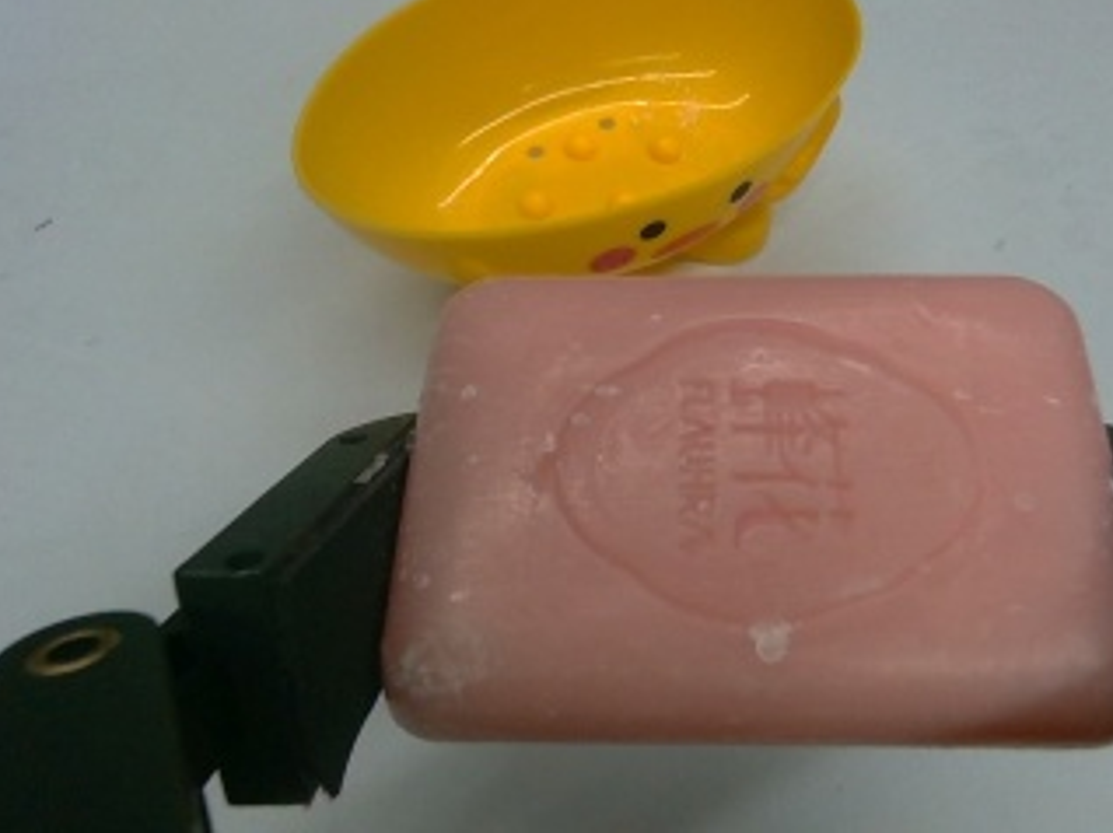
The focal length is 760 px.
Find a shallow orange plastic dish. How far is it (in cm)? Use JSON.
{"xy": [565, 131], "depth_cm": 18.9}
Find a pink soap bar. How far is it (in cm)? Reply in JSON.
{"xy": [764, 537], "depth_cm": 7.4}
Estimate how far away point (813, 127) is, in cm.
15.7
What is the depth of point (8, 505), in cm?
16.3
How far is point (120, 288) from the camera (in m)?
0.188
